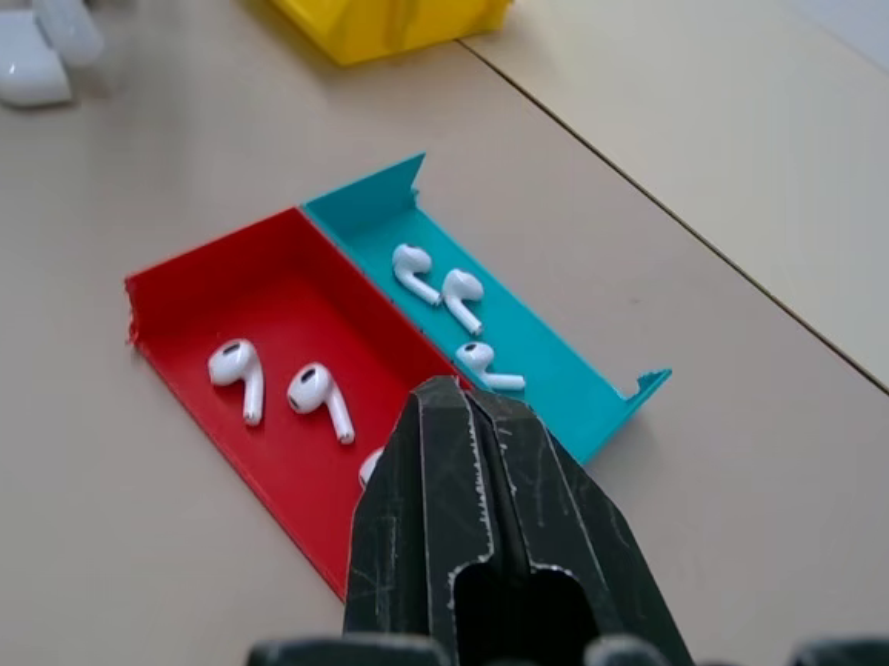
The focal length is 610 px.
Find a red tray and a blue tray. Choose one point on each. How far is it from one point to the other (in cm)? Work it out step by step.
Red tray: pixel (274, 285), depth: about 24.8 cm
Blue tray: pixel (369, 216), depth: about 27.5 cm
Gap in the image plane: about 5.1 cm
Depth gap = 27.5 - 24.8 = 2.7 cm
Distance = sqrt(gap in the image plane^2 + depth gap^2) = sqrt(5.1^2 + 2.7^2) = 5.8 cm
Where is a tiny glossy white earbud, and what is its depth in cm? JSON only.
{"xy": [462, 285], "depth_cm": 26.1}
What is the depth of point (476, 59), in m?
0.393
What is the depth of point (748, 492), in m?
0.245
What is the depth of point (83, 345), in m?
0.220
